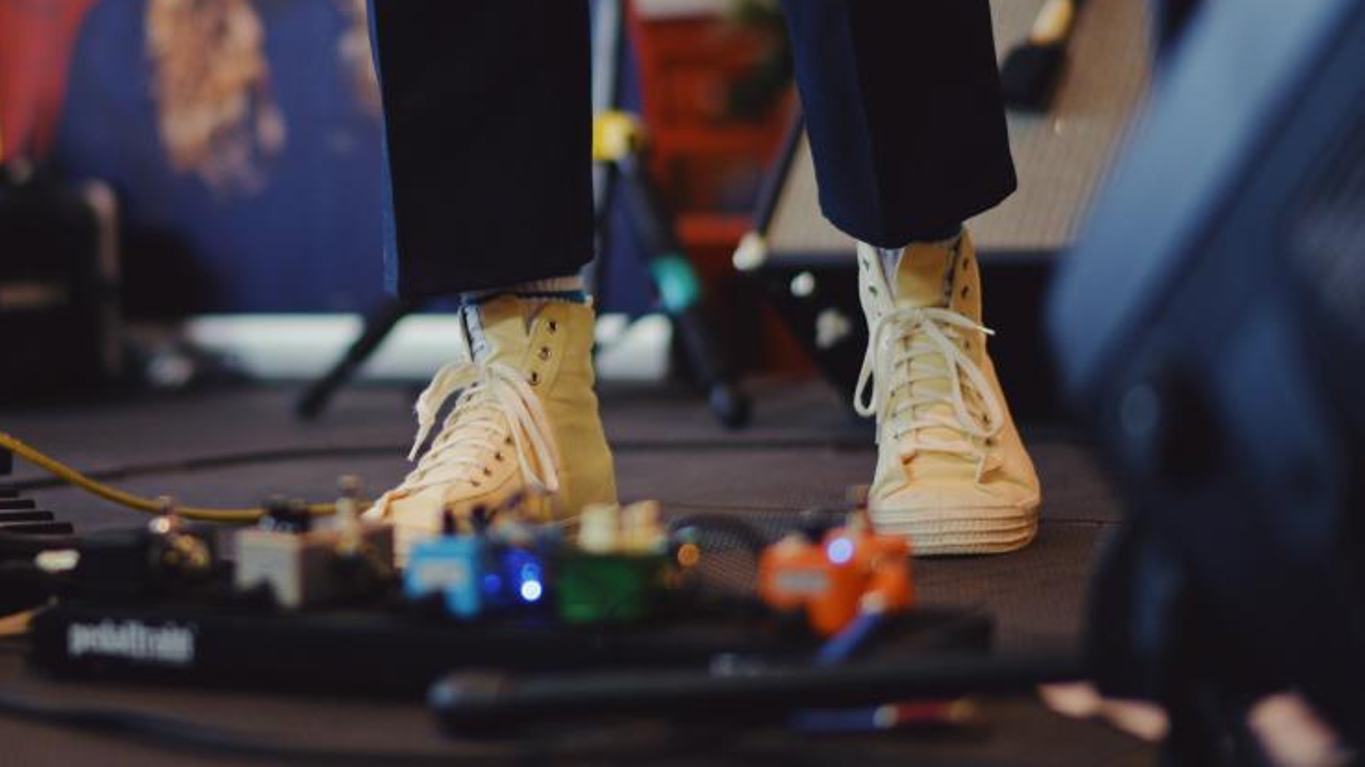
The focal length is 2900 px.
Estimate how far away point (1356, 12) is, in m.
1.241
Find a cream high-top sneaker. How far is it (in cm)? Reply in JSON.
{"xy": [941, 410], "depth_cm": 182.5}
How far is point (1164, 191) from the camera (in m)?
1.295
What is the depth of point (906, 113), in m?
1.810
